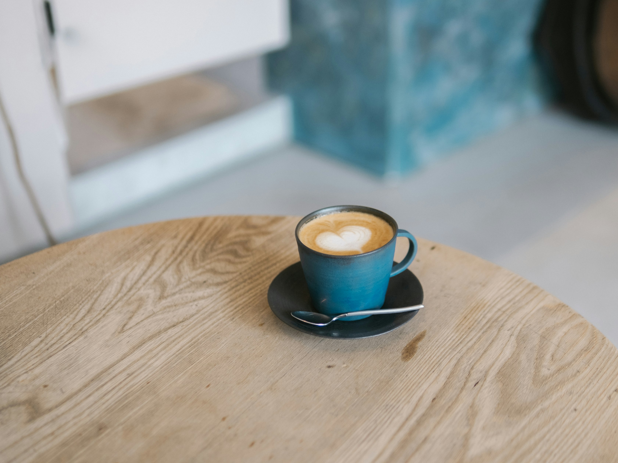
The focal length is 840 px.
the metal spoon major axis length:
11.7 cm
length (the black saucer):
14.0 cm
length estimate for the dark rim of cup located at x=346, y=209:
9.7 cm
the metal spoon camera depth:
75.5 cm
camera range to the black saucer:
75.3 cm
